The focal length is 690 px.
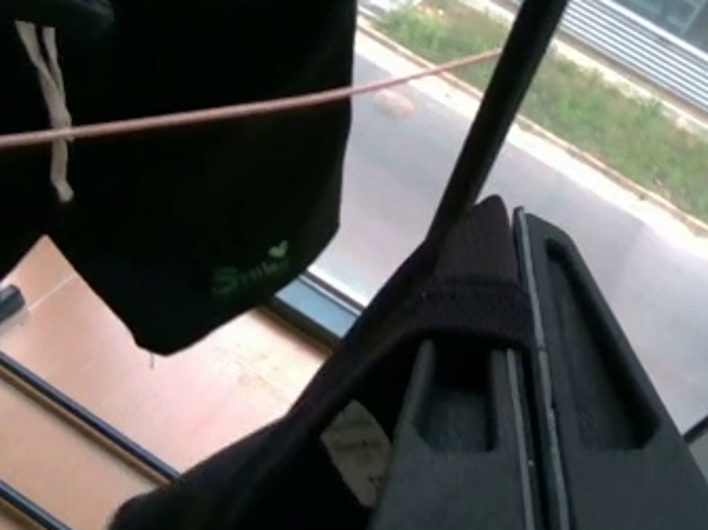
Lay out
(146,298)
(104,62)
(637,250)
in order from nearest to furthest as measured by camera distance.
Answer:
(104,62), (146,298), (637,250)

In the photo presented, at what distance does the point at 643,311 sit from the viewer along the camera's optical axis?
1.20m

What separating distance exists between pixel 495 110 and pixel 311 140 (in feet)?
1.10

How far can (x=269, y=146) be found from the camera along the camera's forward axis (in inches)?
25.30

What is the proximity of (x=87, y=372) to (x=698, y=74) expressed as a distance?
3.894 feet

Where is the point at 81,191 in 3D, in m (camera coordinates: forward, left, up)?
(0.630, 0.227, 0.063)

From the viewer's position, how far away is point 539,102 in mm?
1083

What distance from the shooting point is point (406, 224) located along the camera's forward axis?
1393 millimetres

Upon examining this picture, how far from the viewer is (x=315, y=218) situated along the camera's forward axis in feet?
2.53

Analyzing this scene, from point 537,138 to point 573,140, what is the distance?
0.06m

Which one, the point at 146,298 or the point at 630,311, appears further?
the point at 630,311

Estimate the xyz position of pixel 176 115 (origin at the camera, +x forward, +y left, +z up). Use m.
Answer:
(0.565, 0.134, 0.117)

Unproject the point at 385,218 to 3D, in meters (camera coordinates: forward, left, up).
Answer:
(1.422, -0.074, 0.095)

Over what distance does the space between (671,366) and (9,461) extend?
1.19 meters

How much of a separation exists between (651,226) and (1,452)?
3.848 ft

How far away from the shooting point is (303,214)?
75.1 cm

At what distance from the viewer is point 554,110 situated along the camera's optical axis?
3.537 feet

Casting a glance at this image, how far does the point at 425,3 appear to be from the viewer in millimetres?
1105

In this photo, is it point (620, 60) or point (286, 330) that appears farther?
point (286, 330)

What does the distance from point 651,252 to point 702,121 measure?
25.3cm

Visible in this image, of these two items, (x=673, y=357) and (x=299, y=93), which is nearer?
(x=299, y=93)

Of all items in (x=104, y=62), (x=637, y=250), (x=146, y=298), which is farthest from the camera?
(x=637, y=250)

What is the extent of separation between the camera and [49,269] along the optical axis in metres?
1.50
